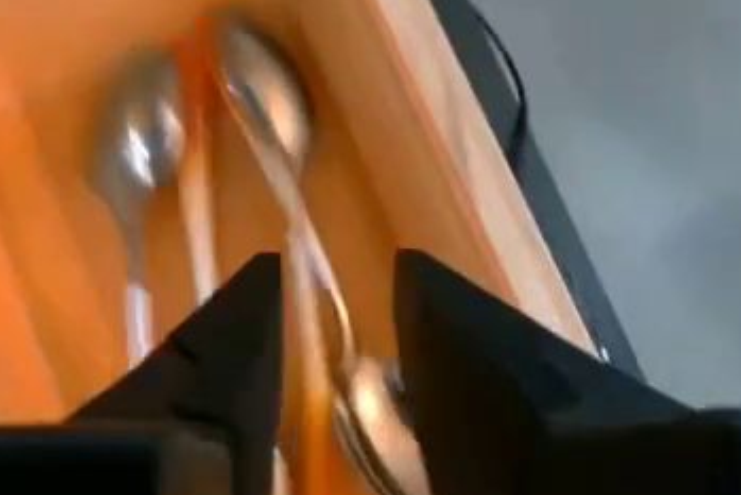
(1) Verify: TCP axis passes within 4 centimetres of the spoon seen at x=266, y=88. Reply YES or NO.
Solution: YES
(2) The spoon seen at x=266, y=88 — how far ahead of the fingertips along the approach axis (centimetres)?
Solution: About 10.7 centimetres, forward only.
